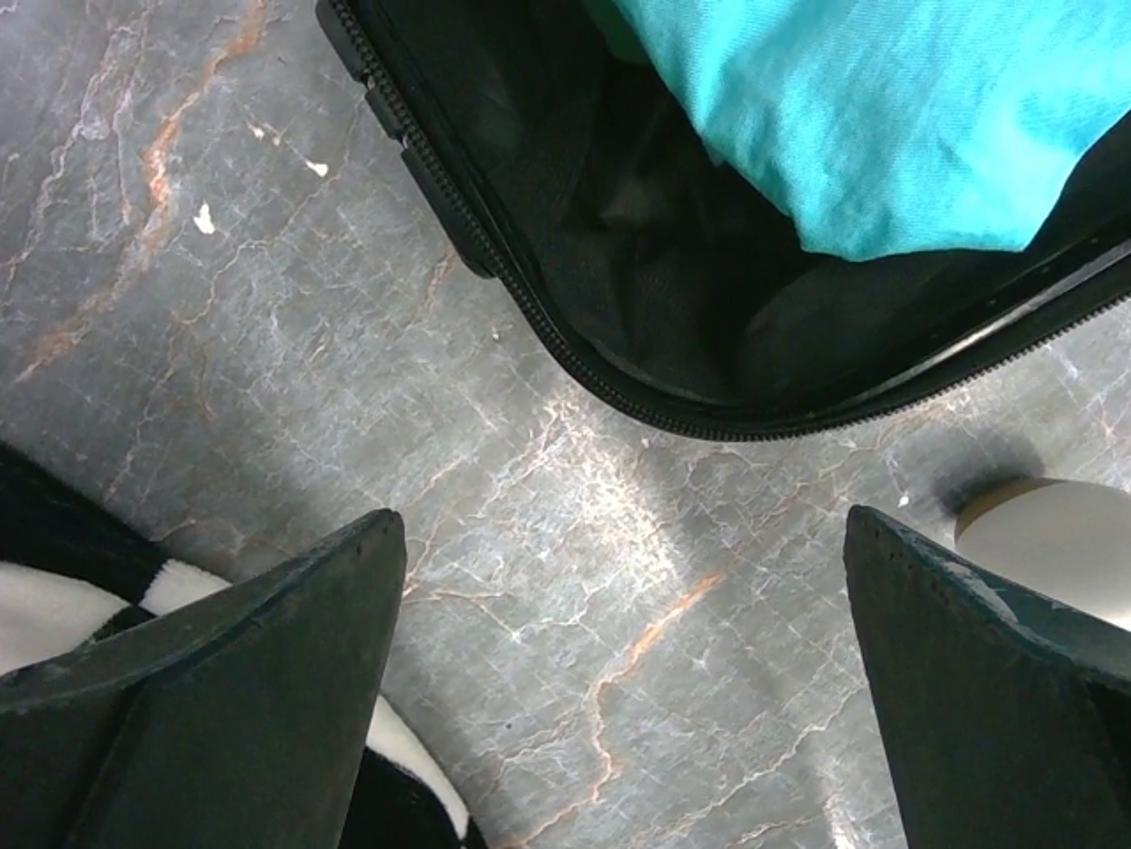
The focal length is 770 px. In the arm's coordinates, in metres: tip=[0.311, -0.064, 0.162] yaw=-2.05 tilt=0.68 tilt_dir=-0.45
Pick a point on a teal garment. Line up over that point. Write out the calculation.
Teal garment: pixel (907, 115)
Where the gripper would land: (632, 394)
Gap right in the picture: about 0.062 m
Gap up in the picture: about 0.080 m
Picture right, in the arm's axes = (cos(yaw), sin(yaw)) = (cos(-2.05), sin(-2.05)) = (-0.461, -0.887)
Picture up, in the arm's axes = (-sin(yaw), cos(yaw)) = (0.887, -0.461)
Move = gap right * picture right + gap up * picture up = 0.062 * (-0.461, -0.887) + 0.080 * (0.887, -0.461) = (0.042, -0.092) m
Target = tip + move = (0.311, -0.064) + (0.042, -0.092) = (0.353, -0.156) m
Distance to move = sqrt(0.042^2 + (-0.092)^2) = 0.101 m
Lined up before the move (within 0.02 m)? 0.101 >= 0.02, so no
